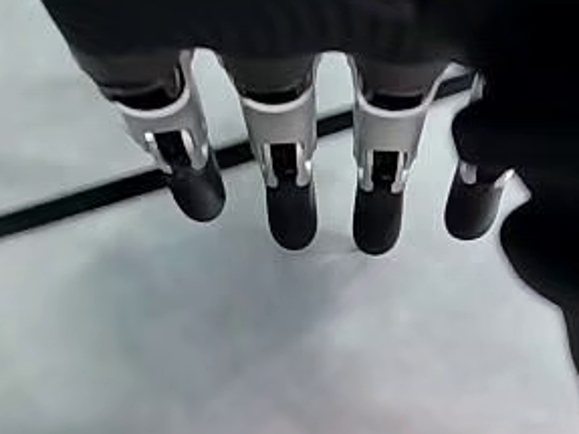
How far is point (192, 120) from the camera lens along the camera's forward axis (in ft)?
0.48

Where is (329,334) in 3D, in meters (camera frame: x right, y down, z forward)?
(0.013, 0.037, 0.196)

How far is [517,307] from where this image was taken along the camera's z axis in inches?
7.67

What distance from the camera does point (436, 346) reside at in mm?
194

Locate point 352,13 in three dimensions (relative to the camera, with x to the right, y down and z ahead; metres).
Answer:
(0.008, -0.024, 0.082)

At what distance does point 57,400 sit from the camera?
0.20 m

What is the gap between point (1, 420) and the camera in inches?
7.68

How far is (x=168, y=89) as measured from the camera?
0.428 ft

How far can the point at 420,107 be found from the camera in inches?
5.14

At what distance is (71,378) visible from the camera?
0.642ft

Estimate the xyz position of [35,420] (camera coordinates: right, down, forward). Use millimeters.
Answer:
(-78, 63, 195)

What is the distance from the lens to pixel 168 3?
0.09m
